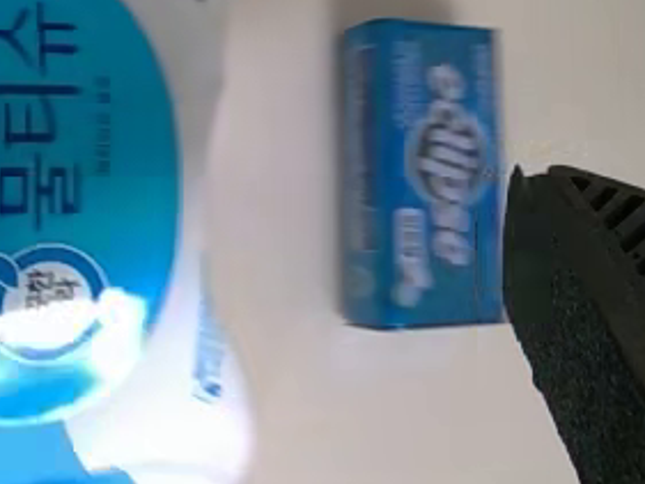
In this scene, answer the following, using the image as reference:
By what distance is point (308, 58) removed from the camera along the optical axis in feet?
0.767

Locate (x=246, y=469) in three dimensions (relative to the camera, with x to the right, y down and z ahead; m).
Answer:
(-0.019, 0.055, 0.227)

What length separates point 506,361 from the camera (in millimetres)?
266

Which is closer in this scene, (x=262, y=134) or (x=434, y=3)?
(x=262, y=134)

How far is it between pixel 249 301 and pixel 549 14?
129 mm

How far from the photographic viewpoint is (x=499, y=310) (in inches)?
9.40

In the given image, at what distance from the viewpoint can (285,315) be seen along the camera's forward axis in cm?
23.2

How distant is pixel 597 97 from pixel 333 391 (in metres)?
0.124

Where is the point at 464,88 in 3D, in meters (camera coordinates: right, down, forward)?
(0.037, -0.040, 0.234)

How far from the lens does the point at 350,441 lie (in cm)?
24.1

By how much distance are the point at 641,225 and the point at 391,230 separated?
0.124 metres

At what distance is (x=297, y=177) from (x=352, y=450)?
72mm

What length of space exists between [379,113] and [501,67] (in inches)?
2.27

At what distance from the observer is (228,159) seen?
0.223 meters

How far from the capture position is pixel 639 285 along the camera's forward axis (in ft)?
0.301

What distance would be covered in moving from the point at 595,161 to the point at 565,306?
194 mm

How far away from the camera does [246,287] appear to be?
226 millimetres

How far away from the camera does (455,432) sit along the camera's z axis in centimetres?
25.7

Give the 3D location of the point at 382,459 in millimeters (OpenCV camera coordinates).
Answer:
(15, 56, 246)
